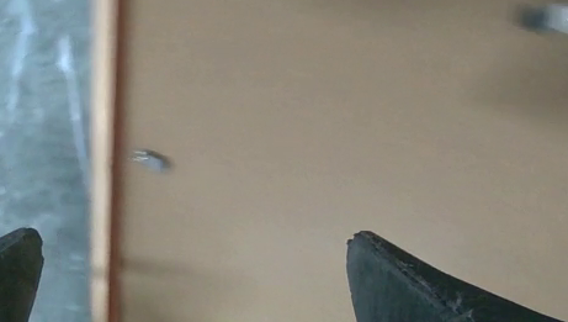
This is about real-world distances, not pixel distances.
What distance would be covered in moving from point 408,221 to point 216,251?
0.107 metres

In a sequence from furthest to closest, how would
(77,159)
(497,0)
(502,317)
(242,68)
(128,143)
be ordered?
(77,159), (128,143), (242,68), (497,0), (502,317)

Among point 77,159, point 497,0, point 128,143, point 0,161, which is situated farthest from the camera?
point 0,161

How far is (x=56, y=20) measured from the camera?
0.993 ft

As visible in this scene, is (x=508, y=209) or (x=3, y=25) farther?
(x=3, y=25)

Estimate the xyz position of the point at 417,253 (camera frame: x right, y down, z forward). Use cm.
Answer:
(5.5, 3.9, 23.1)

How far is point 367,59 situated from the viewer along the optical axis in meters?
0.221

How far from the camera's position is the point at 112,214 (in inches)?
12.22

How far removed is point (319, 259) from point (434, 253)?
5.4cm

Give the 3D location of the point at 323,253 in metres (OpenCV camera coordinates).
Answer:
(0.018, 0.043, 0.254)

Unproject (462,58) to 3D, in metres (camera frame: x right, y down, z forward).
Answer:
(0.064, -0.037, 0.204)

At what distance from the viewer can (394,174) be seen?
228 mm

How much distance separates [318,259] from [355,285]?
0.374ft

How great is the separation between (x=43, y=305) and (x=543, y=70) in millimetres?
365

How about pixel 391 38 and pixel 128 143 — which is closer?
pixel 391 38

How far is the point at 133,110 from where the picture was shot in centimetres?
28.7

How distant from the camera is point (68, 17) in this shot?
0.298 meters

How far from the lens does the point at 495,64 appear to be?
20.0cm

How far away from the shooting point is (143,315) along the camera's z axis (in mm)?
331

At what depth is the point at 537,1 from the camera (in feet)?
0.619

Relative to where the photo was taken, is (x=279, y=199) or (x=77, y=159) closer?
(x=279, y=199)

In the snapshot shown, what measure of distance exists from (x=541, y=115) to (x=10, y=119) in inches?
12.49

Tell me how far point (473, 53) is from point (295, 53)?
0.235 ft
